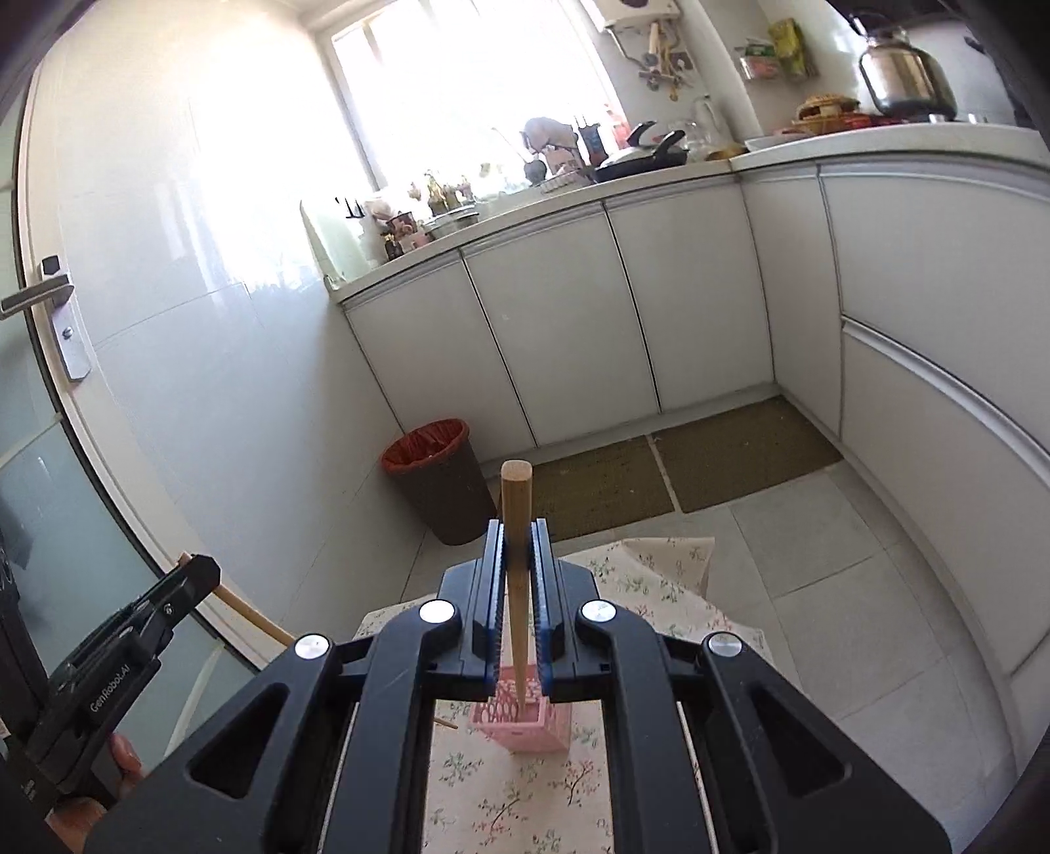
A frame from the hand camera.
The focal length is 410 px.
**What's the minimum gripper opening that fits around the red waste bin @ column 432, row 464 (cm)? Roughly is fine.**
22 centimeters wide.

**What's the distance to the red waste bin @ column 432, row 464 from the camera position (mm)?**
Close to 993 millimeters.

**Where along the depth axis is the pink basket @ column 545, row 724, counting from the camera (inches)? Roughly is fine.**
The depth is 12 inches.

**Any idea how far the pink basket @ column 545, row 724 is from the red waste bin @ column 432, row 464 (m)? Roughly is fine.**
0.76 meters or so.

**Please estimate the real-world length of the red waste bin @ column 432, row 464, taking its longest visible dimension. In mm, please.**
Somewhere around 363 millimeters.

